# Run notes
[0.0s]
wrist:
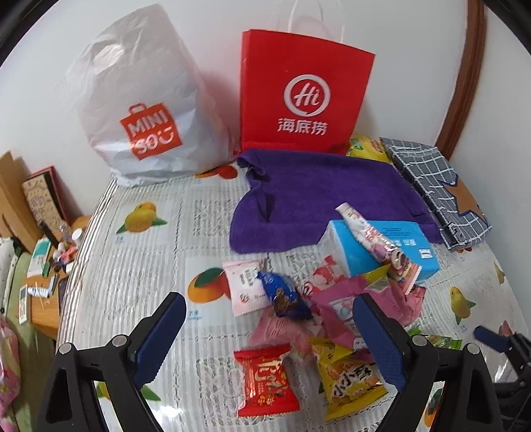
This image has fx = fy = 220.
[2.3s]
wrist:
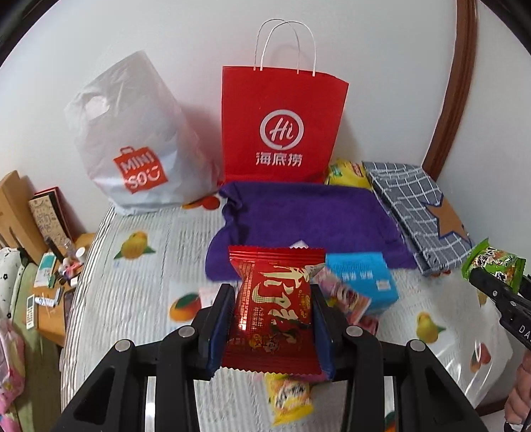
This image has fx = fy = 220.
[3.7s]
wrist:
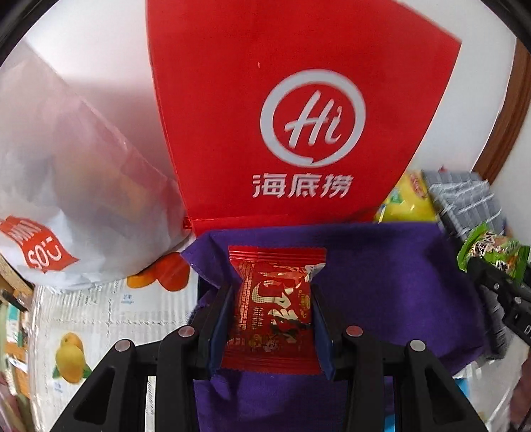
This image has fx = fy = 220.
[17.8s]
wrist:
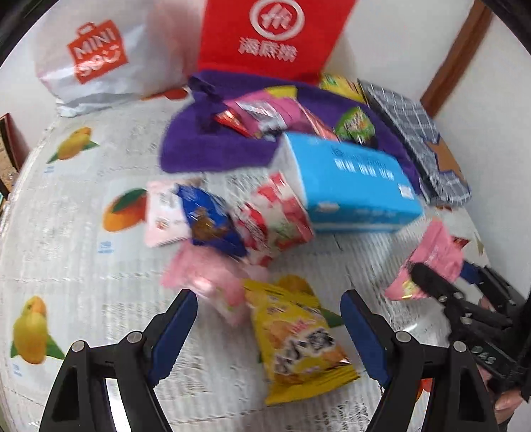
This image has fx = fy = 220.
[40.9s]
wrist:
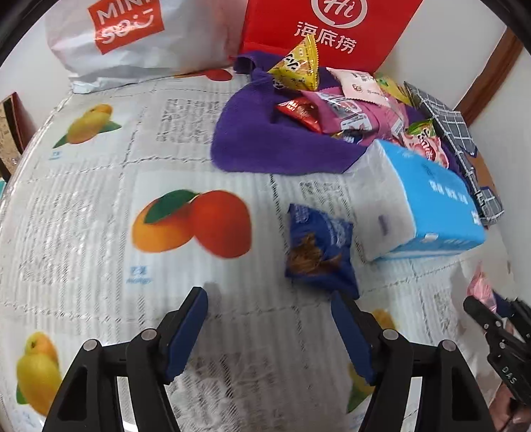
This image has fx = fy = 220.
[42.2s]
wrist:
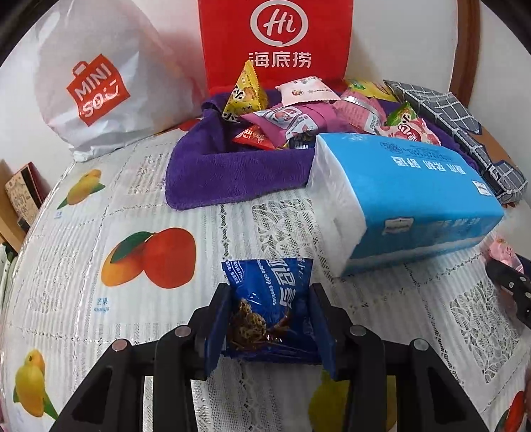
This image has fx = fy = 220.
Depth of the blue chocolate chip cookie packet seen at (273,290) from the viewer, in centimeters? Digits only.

10.2

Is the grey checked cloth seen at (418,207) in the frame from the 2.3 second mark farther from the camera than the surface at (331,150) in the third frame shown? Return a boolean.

True

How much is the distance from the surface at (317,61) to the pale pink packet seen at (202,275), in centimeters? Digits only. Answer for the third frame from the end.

39.2

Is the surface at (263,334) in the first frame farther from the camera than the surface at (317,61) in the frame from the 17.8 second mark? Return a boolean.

False

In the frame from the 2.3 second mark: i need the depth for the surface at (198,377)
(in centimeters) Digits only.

5.9

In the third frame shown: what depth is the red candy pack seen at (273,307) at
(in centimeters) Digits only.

9.5

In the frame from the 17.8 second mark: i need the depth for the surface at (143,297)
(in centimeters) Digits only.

14.2

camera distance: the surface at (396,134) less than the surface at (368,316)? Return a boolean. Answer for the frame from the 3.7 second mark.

True

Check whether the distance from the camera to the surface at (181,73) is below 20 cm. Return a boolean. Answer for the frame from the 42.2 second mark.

False

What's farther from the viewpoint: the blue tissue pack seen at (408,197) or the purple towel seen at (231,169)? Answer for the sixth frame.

purple towel

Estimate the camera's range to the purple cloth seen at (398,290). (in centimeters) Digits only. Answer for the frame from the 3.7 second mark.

22.1

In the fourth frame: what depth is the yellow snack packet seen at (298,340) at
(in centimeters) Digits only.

10.7

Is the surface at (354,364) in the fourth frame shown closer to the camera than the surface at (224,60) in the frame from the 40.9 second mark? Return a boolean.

True

